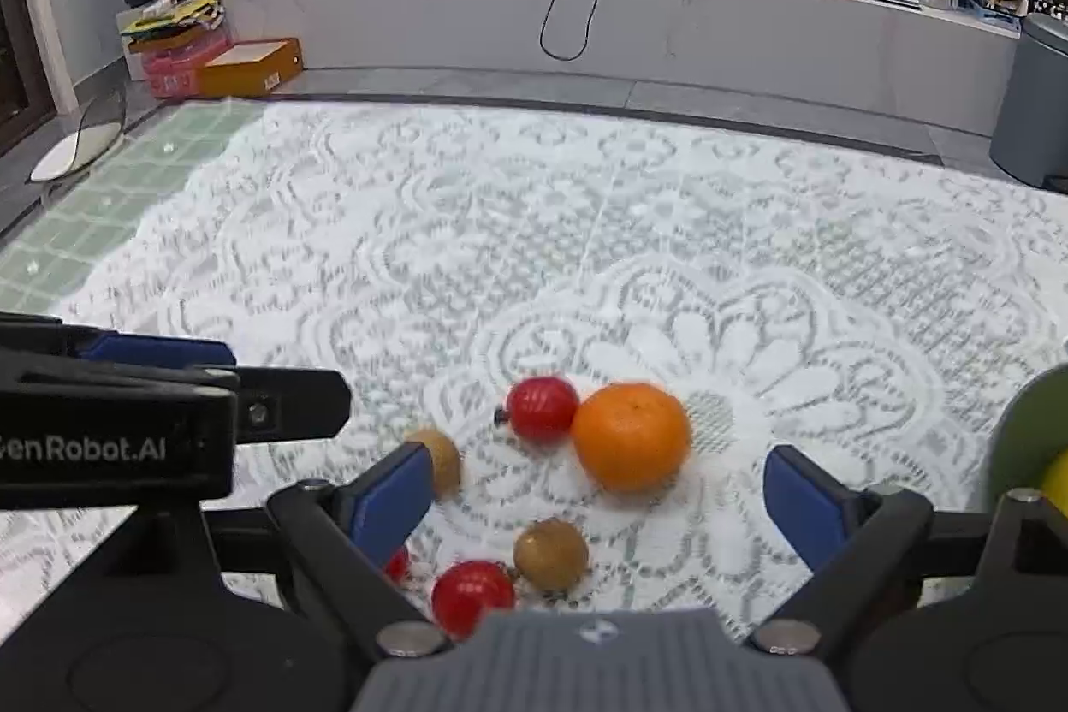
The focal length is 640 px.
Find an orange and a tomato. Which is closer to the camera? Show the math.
Orange: at (631, 434), depth ~ 24.5 cm
Tomato: at (473, 588), depth ~ 20.4 cm
Depths: 20.4 < 24.5
Closer: tomato
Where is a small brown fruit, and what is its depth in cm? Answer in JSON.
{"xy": [549, 549], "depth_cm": 21.9}
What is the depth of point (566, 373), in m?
0.315
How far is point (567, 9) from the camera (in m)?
1.575
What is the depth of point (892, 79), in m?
1.498
